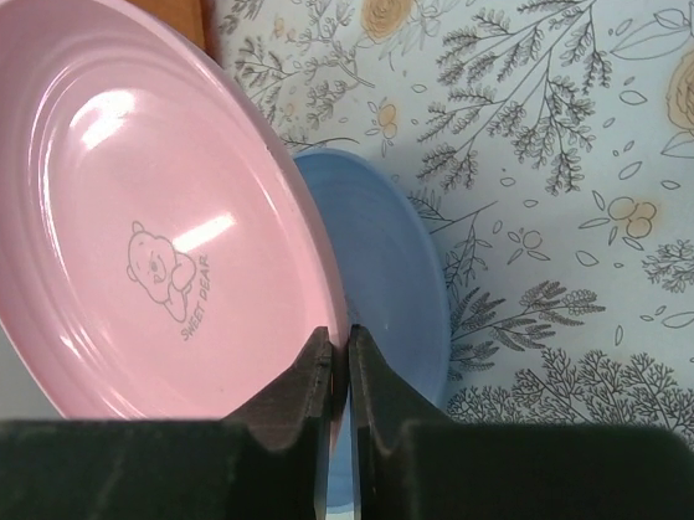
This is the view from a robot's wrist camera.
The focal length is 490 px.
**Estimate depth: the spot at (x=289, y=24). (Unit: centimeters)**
34.7 centimeters.

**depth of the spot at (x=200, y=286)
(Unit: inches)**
7.2 inches.

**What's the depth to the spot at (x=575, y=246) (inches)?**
7.7 inches.

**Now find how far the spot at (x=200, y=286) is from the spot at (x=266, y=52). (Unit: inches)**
9.7 inches.

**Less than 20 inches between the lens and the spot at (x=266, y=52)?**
Yep.

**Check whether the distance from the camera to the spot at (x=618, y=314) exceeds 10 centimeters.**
Yep.

